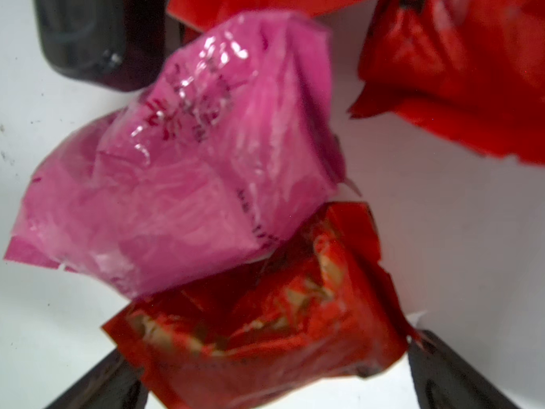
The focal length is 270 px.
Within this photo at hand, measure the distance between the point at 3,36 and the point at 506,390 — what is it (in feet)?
0.819

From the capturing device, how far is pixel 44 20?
67mm

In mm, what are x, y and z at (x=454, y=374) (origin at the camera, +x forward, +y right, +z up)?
(75, 50, -43)

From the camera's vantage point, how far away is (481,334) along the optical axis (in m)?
0.091

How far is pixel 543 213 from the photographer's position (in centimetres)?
7.7

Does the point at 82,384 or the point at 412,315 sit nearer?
the point at 82,384

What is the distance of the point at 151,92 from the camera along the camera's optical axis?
61 mm

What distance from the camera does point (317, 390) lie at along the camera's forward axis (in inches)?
4.73

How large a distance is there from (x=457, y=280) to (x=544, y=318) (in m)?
0.026

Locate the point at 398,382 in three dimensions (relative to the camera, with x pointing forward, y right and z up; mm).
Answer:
(106, 49, -64)

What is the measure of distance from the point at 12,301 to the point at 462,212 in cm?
26.3

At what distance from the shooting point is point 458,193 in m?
0.082

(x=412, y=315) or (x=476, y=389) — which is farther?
(x=412, y=315)

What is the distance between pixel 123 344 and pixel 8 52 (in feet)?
0.485

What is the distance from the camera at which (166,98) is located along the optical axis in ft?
0.196

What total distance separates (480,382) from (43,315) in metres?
0.230

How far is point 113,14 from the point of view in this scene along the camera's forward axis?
6.3 centimetres

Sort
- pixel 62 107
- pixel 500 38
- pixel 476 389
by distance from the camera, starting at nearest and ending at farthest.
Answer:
pixel 500 38, pixel 476 389, pixel 62 107

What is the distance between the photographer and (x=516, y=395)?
9.3 cm

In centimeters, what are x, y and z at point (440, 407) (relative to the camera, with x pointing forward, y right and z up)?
(8.2, 5.0, -5.7)

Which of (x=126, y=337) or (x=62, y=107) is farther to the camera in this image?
(x=62, y=107)

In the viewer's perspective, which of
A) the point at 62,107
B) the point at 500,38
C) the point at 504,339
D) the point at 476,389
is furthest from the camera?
the point at 62,107
